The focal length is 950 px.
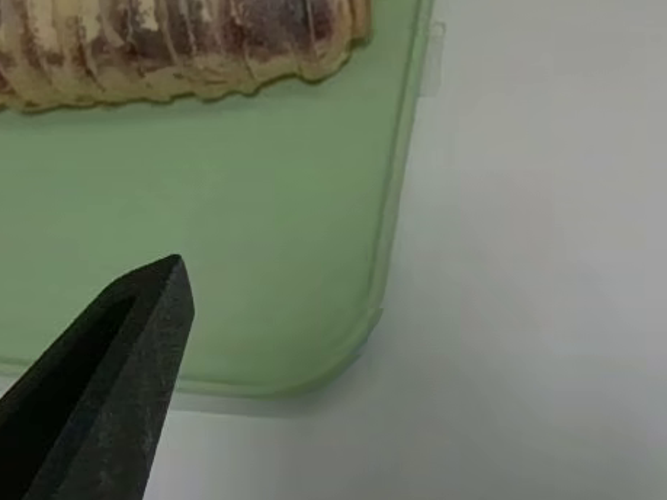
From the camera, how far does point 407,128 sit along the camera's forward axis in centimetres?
30.9

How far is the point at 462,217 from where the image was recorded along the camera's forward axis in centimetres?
29.4

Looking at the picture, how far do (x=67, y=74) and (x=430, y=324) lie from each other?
0.147 meters

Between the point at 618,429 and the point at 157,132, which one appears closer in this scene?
the point at 618,429

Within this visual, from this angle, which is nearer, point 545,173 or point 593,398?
point 593,398

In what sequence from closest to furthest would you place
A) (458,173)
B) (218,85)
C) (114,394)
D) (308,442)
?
(114,394) → (308,442) → (458,173) → (218,85)

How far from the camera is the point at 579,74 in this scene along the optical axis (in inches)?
11.93

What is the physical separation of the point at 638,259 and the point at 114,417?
206 mm

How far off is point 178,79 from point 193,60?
0.43 inches

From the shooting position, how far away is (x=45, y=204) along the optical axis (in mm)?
339

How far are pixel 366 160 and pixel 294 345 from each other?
65 mm

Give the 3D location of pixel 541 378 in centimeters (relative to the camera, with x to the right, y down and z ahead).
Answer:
(6.0, 3.7, 26.5)

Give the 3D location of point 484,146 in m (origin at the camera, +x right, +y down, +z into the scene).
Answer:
(0.049, -0.033, 0.302)

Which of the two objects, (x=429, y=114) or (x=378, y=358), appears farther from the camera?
(x=429, y=114)

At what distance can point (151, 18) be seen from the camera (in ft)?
1.024

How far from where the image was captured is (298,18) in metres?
0.304

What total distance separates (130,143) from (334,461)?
13.7cm

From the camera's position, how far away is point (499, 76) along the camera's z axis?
0.311 m

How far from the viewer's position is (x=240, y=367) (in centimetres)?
29.2

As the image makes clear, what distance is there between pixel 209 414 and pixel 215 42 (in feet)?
0.381

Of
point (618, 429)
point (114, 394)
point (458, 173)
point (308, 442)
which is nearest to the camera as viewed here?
point (114, 394)

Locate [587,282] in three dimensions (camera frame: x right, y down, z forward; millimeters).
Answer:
(75, 10, 272)

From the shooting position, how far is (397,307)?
0.942 ft
